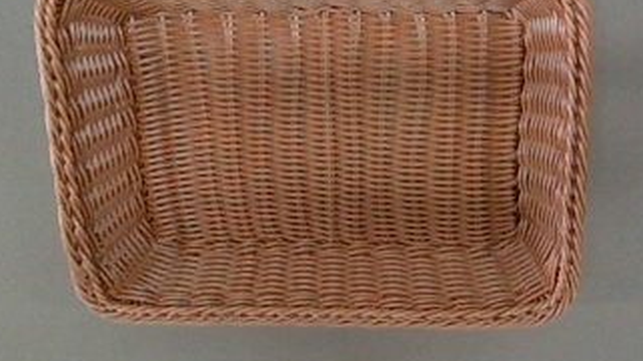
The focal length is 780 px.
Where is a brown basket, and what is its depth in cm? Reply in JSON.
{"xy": [343, 143], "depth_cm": 55.3}
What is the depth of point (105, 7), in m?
0.502
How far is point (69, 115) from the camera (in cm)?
49.1
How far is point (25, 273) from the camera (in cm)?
58.4
